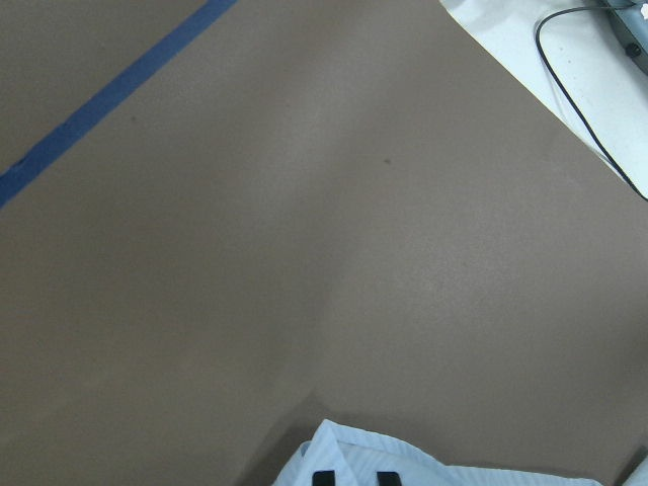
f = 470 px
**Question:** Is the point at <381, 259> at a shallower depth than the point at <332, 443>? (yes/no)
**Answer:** No

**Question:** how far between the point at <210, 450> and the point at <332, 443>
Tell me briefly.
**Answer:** 51 mm or so.

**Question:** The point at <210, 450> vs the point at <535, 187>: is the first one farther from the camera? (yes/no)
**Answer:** No

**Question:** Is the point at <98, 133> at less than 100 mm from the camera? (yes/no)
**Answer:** No

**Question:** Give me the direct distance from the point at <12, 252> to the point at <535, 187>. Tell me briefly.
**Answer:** It comes to 281 mm.

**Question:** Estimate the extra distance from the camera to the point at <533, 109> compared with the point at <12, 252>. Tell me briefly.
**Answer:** That's about 125 mm.

